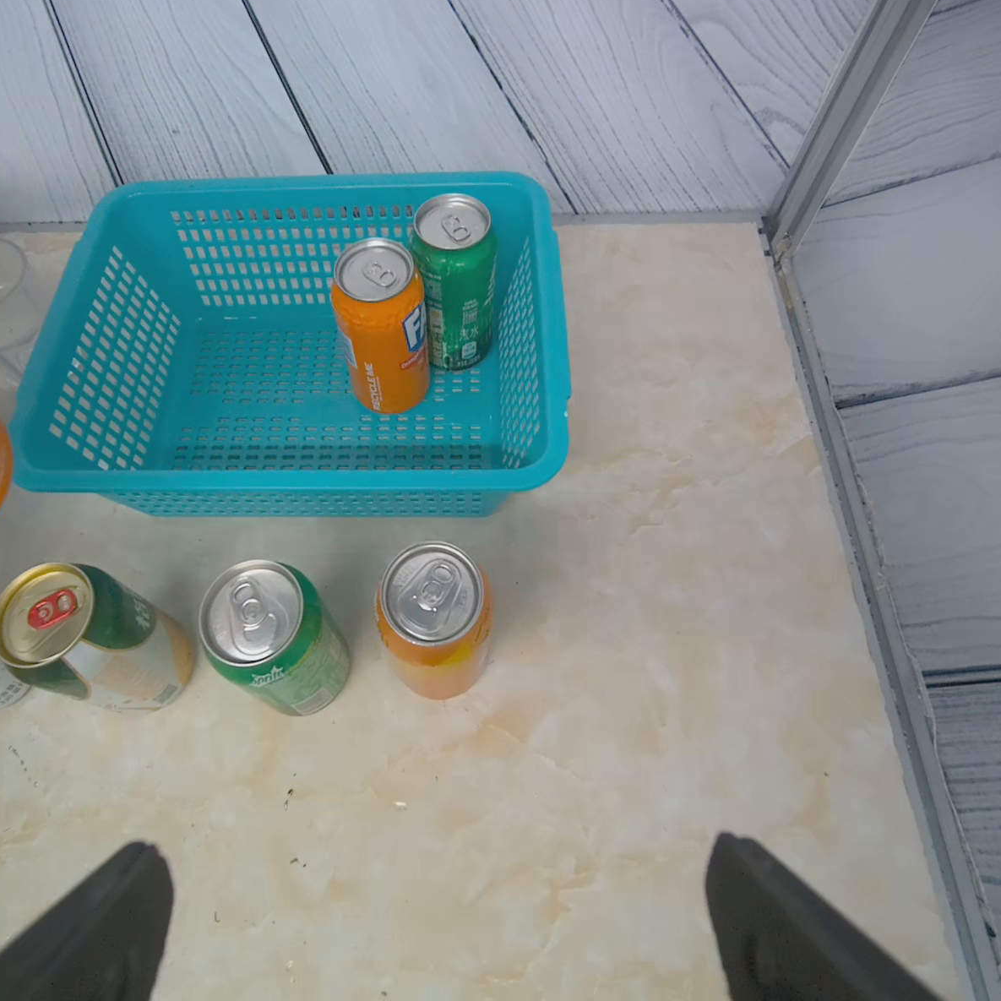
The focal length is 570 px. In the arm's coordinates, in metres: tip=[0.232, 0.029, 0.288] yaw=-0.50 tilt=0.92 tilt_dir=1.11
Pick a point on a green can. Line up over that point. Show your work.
Green can: at (274, 644)
Where the gripper would land: (464, 832)
Gap right in the image ~ -0.092 m
Gap up in the image ~ 0.079 m
Image right, in the arm's axes = (cos(yaw), sin(yaw)) = (cos(-0.50), sin(-0.50)) = (0.878, -0.479)
Image up, in the arm's axes = (-sin(yaw), cos(yaw)) = (0.479, 0.878)
Move = gap right * image right + gap up * image up = -0.092 * (0.878, -0.479) + 0.079 * (0.479, 0.878) = (-0.043, 0.113) m
New position = tip + move = (0.232, 0.029) + (-0.043, 0.113) = (0.189, 0.142) m
Length of the move = sqrt((-0.043)**2 + 0.113**2) = 0.121 m
Lined up already (within 0.02 m)? 0.121 >= 0.02, so no
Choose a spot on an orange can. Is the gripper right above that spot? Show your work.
Orange can: at (376, 274)
Where the gripper would land: (464, 832)
Gap right in the image ~ -0.053 m
Gap up in the image ~ 0.303 m
Image right, in the arm's axes = (cos(yaw), sin(yaw)) = (cos(-0.50), sin(-0.50)) = (0.878, -0.479)
Image up, in the arm's axes = (-sin(yaw), cos(yaw)) = (0.479, 0.878)
Move = gap right * image right + gap up * image up = -0.053 * (0.878, -0.479) + 0.303 * (0.479, 0.878) = (0.099, 0.291) m
New position = tip + move = (0.232, 0.029) + (0.099, 0.291) = (0.331, 0.320) m
Length of the move = sqrt(0.099**2 + 0.291**2) = 0.307 m
Lined up (within 0.02 m)? 0.307 >= 0.02, so no
